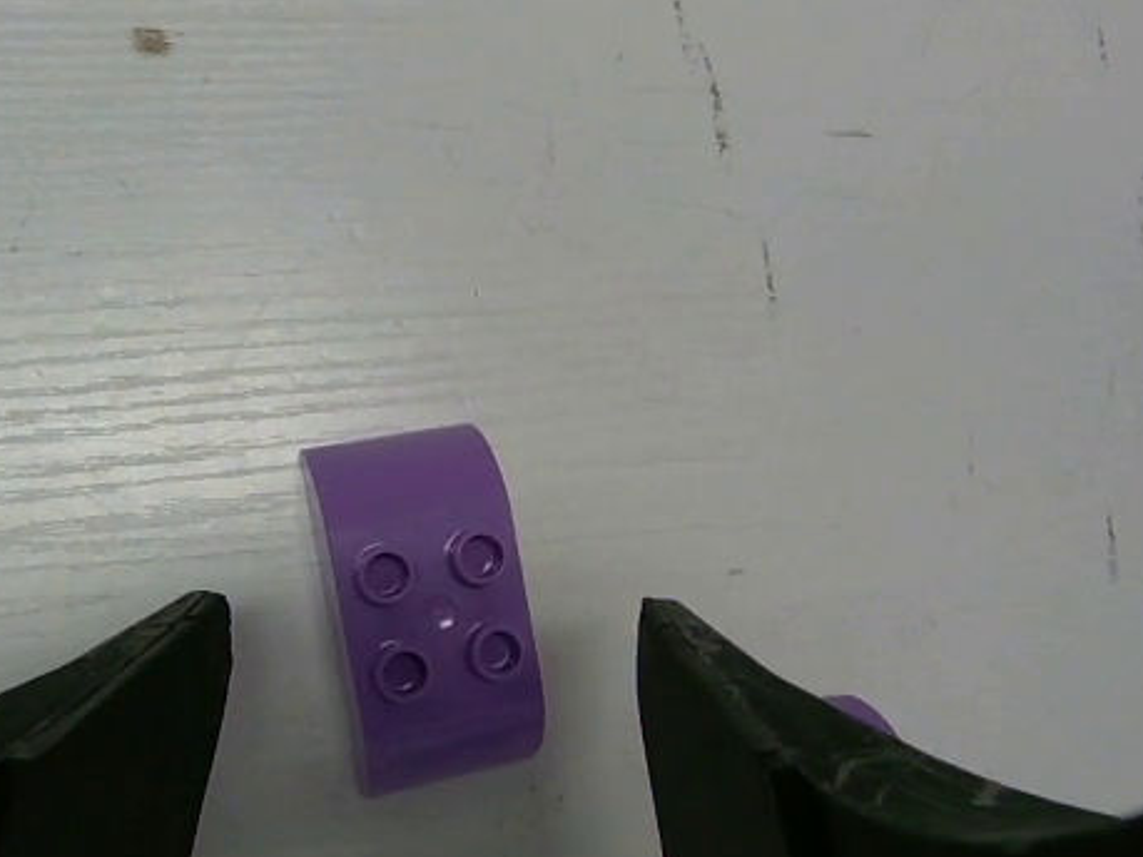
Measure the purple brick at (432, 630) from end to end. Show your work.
Real size ≈ 6.0 cm
Edge pixels: (399, 434), (458, 776)
Size in pixels = √((458 - 399)² + (776 - 434)²) = 347 px
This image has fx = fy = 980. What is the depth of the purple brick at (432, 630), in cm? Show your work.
Depth = focal length × real size / size in pixels = 980 × 6.0 / 347 = 16.9 cm
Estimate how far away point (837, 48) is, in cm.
20.9
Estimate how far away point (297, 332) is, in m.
0.177
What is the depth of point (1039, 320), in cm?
22.0
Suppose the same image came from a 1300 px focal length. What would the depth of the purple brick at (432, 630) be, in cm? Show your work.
Depth = focal length × real size / size in pixels = 1300 × 6.0 / 347 = 22.5 cm
